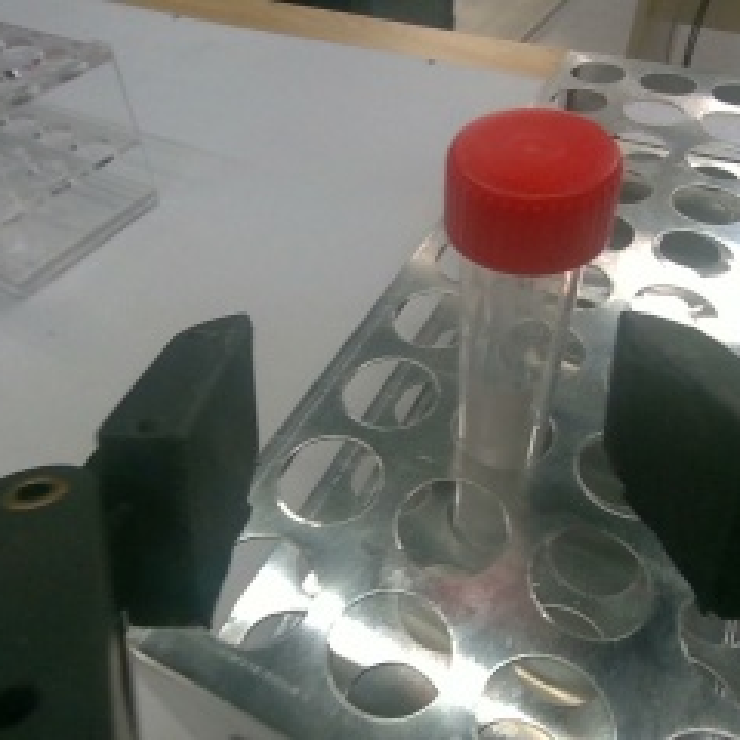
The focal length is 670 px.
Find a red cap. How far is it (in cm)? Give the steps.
Pixel: (531, 177)
Opposite edges: (445, 191), (618, 191)
Span in the image = 618 - 445 = 173 px
Physical span ≈ 2.0 cm
Distance = focal length × physical span / span in the image = 670 × 2.0 / 173 = 7.7 cm
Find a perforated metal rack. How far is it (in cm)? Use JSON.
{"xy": [464, 608], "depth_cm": 10.4}
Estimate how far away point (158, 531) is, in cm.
7.5
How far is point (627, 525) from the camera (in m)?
0.113
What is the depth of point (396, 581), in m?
0.108
